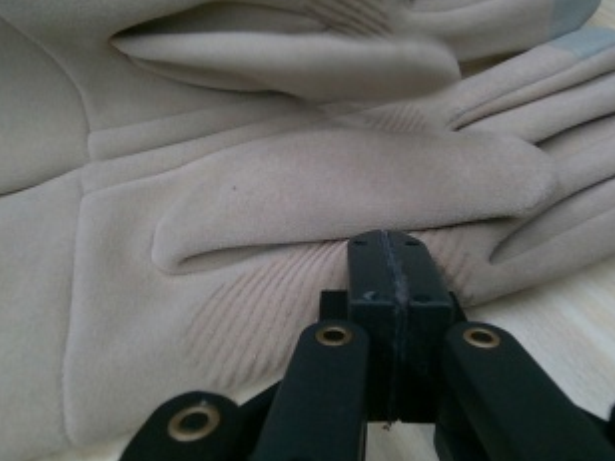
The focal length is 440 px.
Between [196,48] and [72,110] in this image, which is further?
[72,110]

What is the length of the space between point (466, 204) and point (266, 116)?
7.9 centimetres

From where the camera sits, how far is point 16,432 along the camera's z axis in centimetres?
9.4

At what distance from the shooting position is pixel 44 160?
0.15m

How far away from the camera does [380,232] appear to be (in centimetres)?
9.5

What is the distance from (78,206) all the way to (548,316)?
0.13 metres

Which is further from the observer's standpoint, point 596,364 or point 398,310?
point 596,364

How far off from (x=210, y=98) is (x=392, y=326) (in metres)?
0.11

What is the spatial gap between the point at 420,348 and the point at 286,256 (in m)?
0.04

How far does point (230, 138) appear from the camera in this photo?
14.3cm

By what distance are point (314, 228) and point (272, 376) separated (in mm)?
34

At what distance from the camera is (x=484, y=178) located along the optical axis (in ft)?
0.32

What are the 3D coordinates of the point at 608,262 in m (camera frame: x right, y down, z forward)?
(0.073, 0.008, 0.100)

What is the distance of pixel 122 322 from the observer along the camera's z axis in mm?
100

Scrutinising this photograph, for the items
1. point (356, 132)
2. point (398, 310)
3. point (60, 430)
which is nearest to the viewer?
point (398, 310)

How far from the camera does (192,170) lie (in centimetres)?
13.2

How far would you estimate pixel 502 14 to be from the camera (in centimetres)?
12.4

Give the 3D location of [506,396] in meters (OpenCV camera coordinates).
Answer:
(0.025, 0.021, 0.053)

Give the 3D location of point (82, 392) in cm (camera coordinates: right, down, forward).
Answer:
(-4.7, 3.4, 9.4)

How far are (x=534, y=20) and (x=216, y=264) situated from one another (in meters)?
0.12

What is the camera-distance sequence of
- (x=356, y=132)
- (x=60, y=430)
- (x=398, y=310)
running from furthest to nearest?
(x=356, y=132)
(x=60, y=430)
(x=398, y=310)

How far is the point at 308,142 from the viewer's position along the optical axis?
0.392 feet
